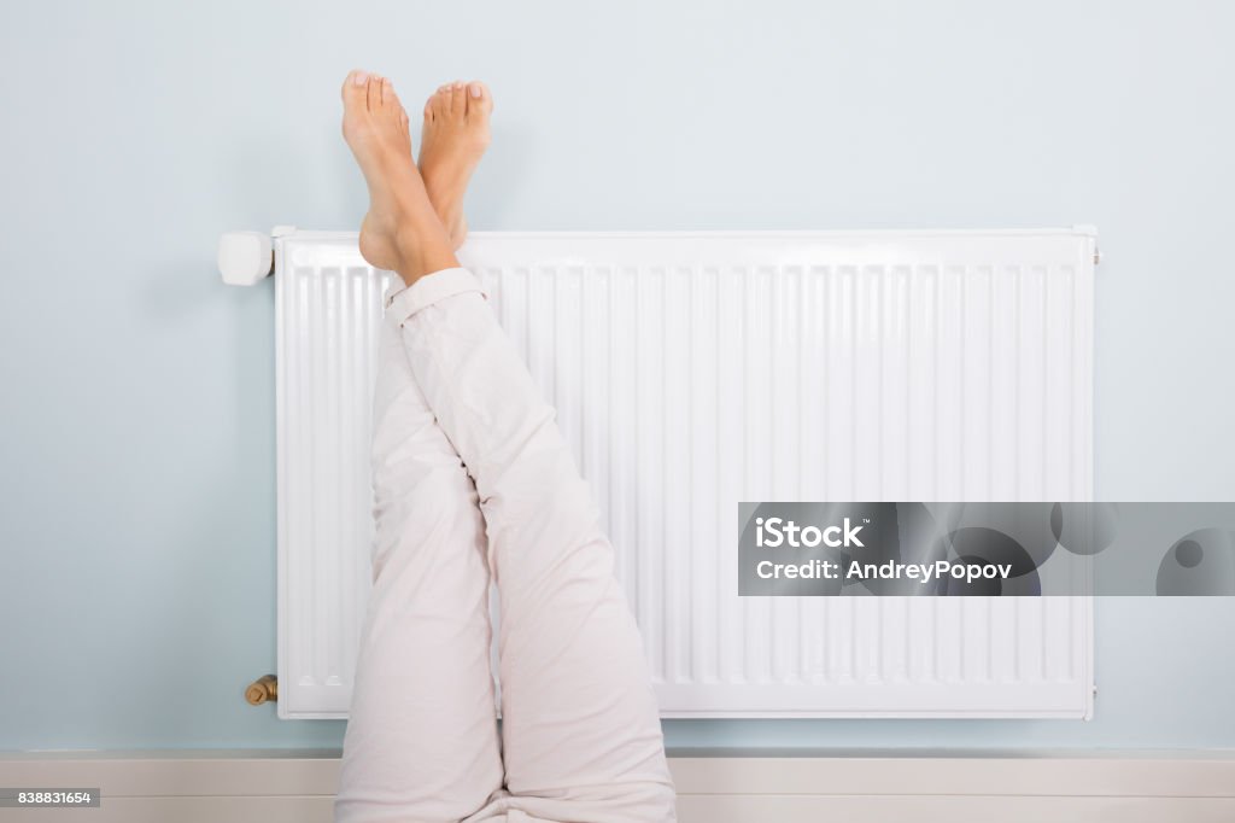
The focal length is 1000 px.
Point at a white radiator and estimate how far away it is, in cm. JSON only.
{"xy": [725, 432], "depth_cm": 123.2}
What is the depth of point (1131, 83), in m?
1.30
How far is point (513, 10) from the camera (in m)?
1.30
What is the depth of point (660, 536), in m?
1.25
